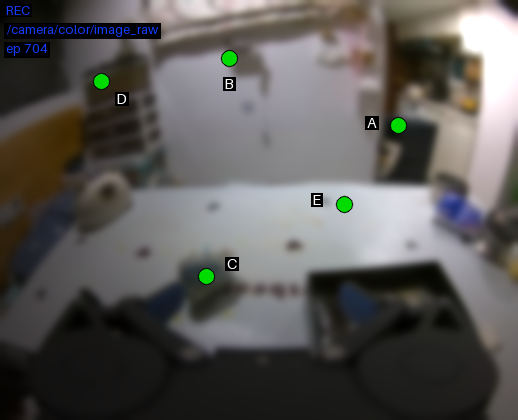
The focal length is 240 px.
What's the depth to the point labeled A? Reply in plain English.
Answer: The distance between the lens and the point labeled A is 1092 mm.
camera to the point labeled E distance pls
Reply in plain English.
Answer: From the look of it, the point labeled E is 544 mm from the camera.
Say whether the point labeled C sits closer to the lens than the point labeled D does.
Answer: yes
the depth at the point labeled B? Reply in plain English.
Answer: Seen from the camera, the point labeled B lies at a depth of 934 mm.
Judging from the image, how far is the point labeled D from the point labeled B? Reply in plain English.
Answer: The distance from the point labeled D to the point labeled B is 638 mm.
